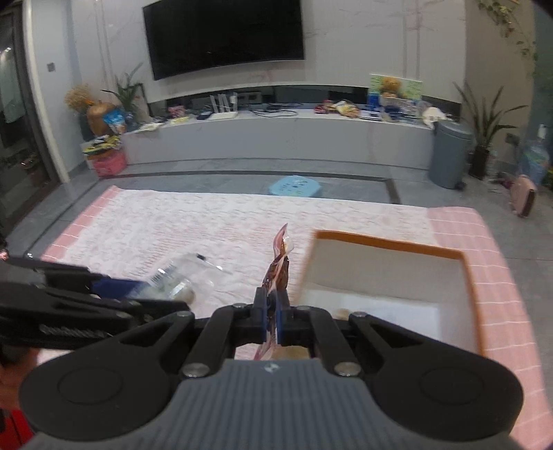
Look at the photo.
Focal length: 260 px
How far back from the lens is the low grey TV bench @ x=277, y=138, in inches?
65.4

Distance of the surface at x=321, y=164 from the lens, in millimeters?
1662

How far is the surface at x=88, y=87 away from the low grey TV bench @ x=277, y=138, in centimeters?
206.6

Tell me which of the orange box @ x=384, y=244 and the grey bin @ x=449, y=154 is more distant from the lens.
grey bin

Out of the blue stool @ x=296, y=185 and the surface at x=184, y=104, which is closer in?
blue stool @ x=296, y=185

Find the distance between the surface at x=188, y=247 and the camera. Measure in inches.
19.6

